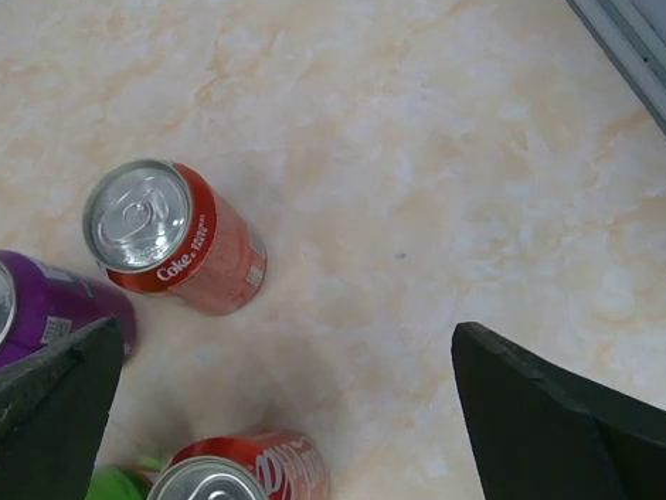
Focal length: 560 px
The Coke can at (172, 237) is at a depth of 24 centimeters.
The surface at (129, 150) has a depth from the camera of 39 centimeters.
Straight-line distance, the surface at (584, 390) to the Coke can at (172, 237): 18 centimeters.
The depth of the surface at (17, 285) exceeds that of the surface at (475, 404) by 11 centimeters.
